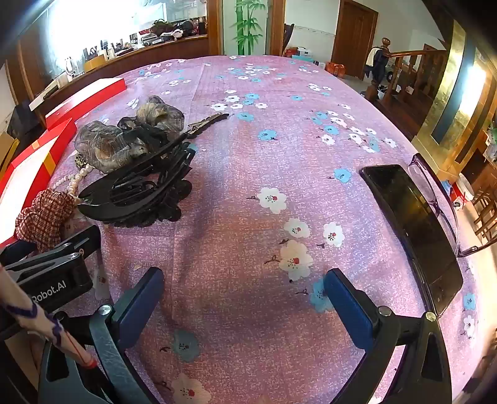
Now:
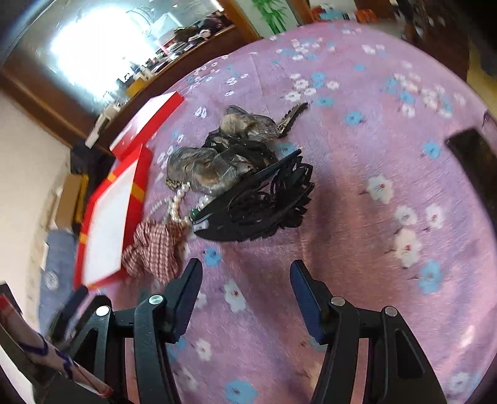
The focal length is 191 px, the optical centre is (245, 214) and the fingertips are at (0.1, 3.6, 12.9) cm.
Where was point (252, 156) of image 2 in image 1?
[151, 142]
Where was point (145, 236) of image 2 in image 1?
[40, 201]
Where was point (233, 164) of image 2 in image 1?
[130, 144]
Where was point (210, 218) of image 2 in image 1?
[94, 194]
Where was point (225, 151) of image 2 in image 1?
[129, 132]
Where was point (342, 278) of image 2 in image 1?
[211, 280]
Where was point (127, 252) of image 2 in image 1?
[22, 213]
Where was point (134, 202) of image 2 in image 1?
[43, 172]
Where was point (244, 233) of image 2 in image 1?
[119, 214]
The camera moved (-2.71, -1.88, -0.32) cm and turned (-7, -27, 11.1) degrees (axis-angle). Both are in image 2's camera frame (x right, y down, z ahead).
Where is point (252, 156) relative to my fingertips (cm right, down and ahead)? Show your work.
In image 1: (151, 142)
Lens distortion: too large to triangulate
Depth by eye: about 14.9 cm
Right of the camera: about 0.6 cm
Down from the camera: about -4.7 cm
Offset = (right, down, depth) - fingertips = (0.6, -4.7, 14.9) - (0.1, 3.6, 12.9) = (0.5, -8.3, 2.0) cm
Would closing now pinch that exact spot? no
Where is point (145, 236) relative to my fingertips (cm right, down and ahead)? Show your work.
In image 1: (40, 201)
Lens distortion: too large to triangulate
Depth by eye: about 19.1 cm
Right of the camera: about -11.2 cm
Down from the camera: about 2.4 cm
Offset = (right, down, depth) - fingertips = (-11.2, 2.4, 19.1) - (0.1, 3.6, 12.9) = (-11.3, -1.2, 6.2) cm
Would closing now pinch that exact spot? no
